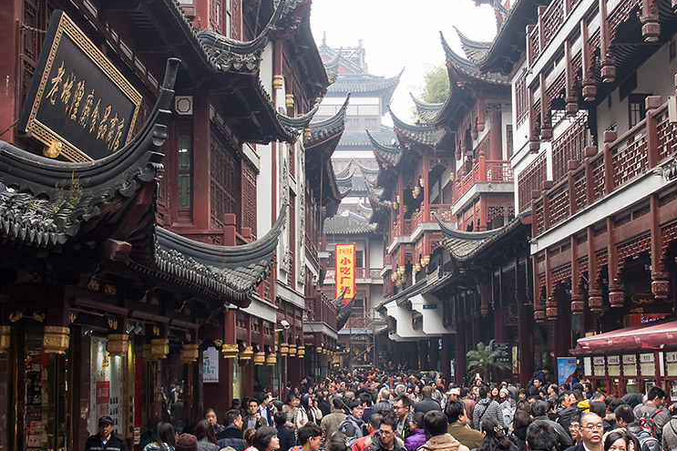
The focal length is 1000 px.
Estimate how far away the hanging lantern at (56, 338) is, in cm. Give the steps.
Endpoints: (56, 325), (56, 354)
Real size ≈ 29.2 cm
Size in pixels = 354 - 325 = 29 px
Distance from the camera = focal length × real size / size in pixels = 1000 × 29.2 / 29 = 1006.9 cm
